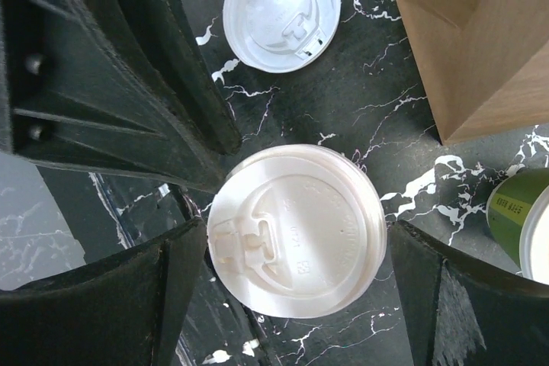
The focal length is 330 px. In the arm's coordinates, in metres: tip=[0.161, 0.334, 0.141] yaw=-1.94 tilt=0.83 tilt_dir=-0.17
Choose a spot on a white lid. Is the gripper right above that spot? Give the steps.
White lid: pixel (279, 30)
Going straight down, the gripper lands at: (297, 224)
Gap right in the picture ~ -0.040 m
Gap up in the picture ~ 0.135 m
Picture right, in the arm's axes = (cos(yaw), sin(yaw)) = (cos(-1.94), sin(-1.94)) = (-0.361, -0.933)
Picture up, in the arm's axes = (-sin(yaw), cos(yaw)) = (0.933, -0.361)
Move = gap right * picture right + gap up * picture up = -0.040 * (-0.361, -0.933) + 0.135 * (0.933, -0.361) = (0.140, -0.011) m
New position = tip + move = (0.161, 0.334) + (0.140, -0.011) = (0.301, 0.323) m
Length of the move = sqrt(0.140**2 + (-0.011)**2) = 0.140 m
Lined up (within 0.02 m)? 0.140 >= 0.02, so no
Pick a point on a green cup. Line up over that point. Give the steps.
Green cup: pixel (517, 192)
Going straight down, the gripper lands at: (297, 224)
Gap right in the picture ~ 0.118 m
Gap up in the picture ~ 0.010 m
Picture right, in the arm's axes = (cos(yaw), sin(yaw)) = (cos(-1.94), sin(-1.94)) = (-0.361, -0.933)
Picture up, in the arm's axes = (-sin(yaw), cos(yaw)) = (0.933, -0.361)
Move = gap right * picture right + gap up * picture up = 0.118 * (-0.361, -0.933) + 0.010 * (0.933, -0.361) = (-0.033, -0.114) m
New position = tip + move = (0.161, 0.334) + (-0.033, -0.114) = (0.128, 0.220) m
Length of the move = sqrt((-0.033)**2 + (-0.114)**2) = 0.119 m
Lined up before the move (within 0.02 m)? 0.119 >= 0.02, so no
